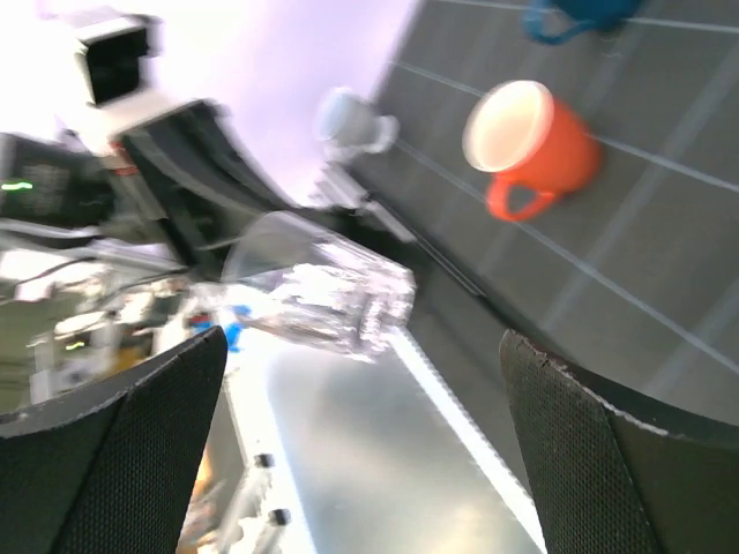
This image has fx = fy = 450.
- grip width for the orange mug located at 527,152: 3.7 in
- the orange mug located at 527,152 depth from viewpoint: 14.5 in
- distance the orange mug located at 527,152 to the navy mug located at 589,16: 6.6 in
